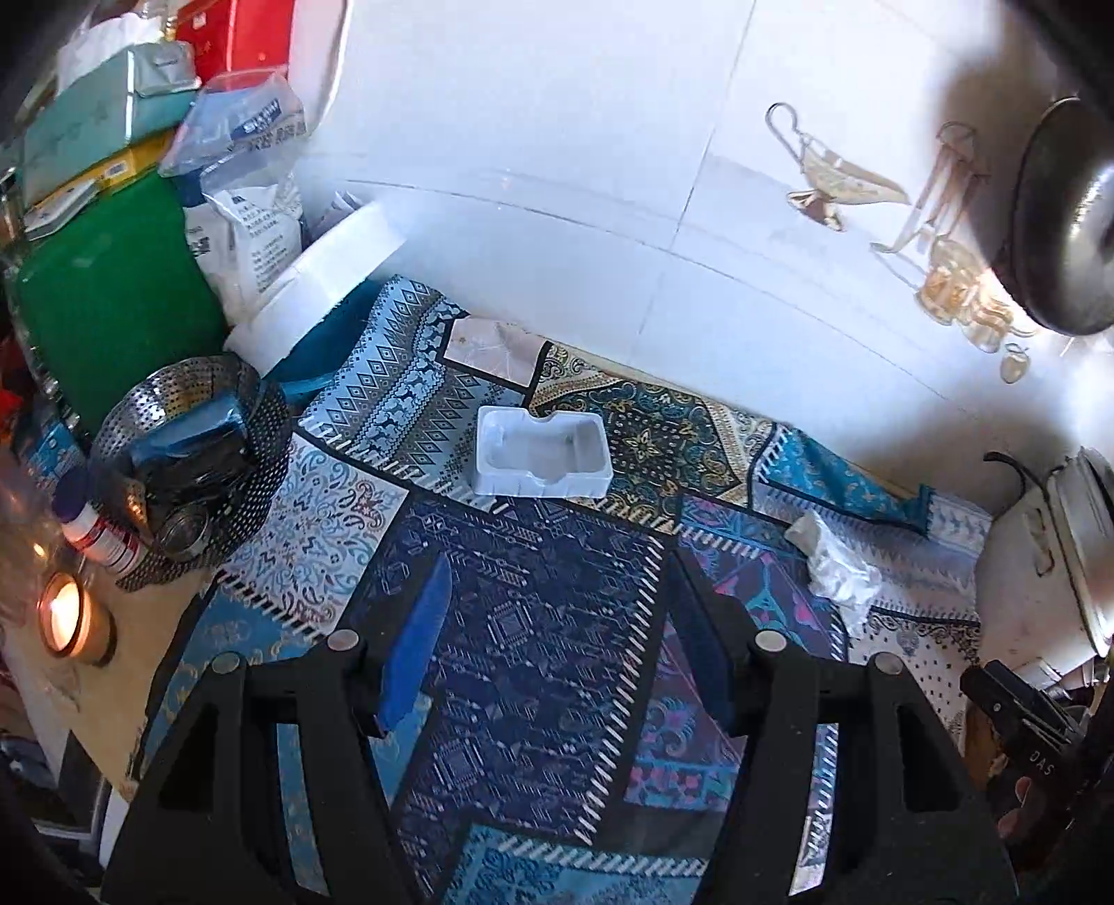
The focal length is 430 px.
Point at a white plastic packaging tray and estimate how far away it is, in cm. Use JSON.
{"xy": [542, 453], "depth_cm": 36.5}
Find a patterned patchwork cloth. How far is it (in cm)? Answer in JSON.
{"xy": [530, 627], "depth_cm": 28.1}
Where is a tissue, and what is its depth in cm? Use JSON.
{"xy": [836, 564], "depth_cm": 31.6}
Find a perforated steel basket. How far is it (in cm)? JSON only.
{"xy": [189, 467], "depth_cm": 23.0}
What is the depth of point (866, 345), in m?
0.305
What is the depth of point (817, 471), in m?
0.397
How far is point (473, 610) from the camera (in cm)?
28.1
